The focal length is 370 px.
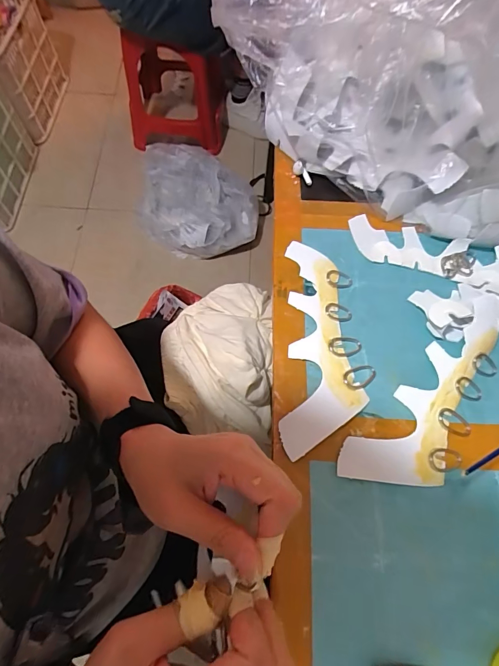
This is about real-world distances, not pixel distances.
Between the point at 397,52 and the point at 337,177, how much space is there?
13.7cm

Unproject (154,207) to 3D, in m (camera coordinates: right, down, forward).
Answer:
(-0.317, -0.418, 1.228)

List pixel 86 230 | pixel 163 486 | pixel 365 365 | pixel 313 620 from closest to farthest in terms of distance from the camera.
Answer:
1. pixel 163 486
2. pixel 313 620
3. pixel 365 365
4. pixel 86 230

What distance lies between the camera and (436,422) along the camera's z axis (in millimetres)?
350

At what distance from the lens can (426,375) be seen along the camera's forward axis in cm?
36.9

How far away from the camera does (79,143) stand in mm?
1436

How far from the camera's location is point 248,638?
0.18m

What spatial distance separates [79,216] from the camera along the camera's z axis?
4.253ft

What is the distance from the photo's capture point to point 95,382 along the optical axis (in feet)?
1.07

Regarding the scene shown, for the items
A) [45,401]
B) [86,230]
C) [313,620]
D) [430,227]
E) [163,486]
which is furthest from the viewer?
[86,230]

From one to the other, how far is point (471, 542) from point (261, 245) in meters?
1.19

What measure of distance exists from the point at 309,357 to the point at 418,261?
0.18 metres

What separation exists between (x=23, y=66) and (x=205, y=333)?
1315mm

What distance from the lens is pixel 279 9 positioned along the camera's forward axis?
0.38m

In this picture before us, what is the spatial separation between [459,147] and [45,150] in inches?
57.48

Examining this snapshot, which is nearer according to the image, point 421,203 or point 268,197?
point 421,203

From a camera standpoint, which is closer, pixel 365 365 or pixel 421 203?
pixel 365 365

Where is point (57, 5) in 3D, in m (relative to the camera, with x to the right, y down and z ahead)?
(-0.765, -1.300, 1.461)

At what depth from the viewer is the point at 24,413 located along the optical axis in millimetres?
247

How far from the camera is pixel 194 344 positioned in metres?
0.49

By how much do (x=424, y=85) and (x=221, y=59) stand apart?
1.19m

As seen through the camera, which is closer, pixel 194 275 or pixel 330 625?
pixel 330 625

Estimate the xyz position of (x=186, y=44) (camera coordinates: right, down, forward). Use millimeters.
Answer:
(-175, -804, 1025)
